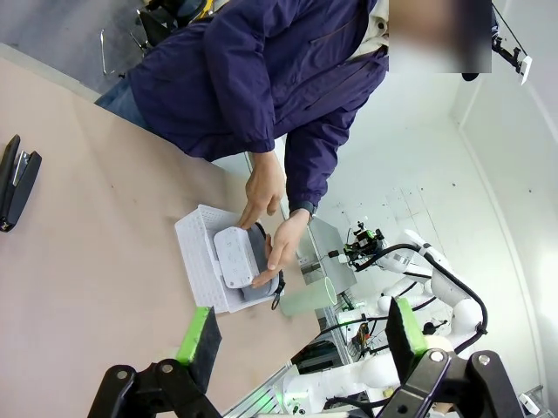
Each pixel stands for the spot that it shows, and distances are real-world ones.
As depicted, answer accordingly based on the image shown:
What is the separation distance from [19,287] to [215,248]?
1.523 feet

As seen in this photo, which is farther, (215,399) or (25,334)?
(215,399)

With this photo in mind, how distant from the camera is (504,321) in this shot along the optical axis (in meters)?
2.642

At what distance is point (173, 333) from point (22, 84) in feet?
1.579

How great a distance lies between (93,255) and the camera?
0.400 metres

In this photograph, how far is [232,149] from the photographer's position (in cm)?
79.6

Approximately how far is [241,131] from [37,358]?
1.584 feet

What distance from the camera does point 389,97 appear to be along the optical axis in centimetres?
271.2

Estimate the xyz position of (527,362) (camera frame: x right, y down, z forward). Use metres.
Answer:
(2.714, 1.640, 2.411)

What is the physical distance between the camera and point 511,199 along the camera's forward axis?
7.949 feet

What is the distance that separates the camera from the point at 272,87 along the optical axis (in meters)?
0.606

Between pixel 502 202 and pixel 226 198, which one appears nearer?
pixel 226 198

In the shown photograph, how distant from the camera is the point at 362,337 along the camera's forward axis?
211.0 centimetres

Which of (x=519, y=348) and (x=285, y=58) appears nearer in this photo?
(x=285, y=58)

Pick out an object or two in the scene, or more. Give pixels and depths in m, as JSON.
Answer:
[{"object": "basket", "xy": [193, 258], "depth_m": 0.585}]

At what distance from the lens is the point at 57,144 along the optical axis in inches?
15.56

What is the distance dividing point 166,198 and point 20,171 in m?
0.339

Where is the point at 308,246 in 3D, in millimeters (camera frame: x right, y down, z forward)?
(171, 201, 1885)
